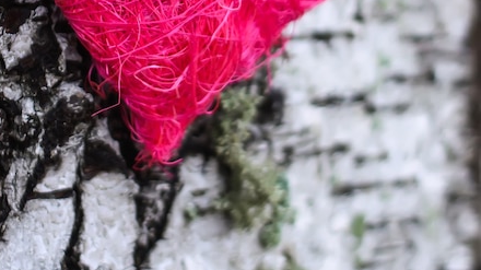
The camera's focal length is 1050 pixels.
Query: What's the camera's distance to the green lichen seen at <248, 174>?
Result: 25.3 centimeters
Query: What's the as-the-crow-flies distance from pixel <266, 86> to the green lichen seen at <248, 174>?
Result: 2.3 centimeters
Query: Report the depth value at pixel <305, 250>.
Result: 27.2 centimeters
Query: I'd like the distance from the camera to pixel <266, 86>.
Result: 26.3 centimeters
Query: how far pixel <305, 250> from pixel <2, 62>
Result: 9.7 centimeters
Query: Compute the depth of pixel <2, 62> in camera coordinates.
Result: 22.9 centimeters
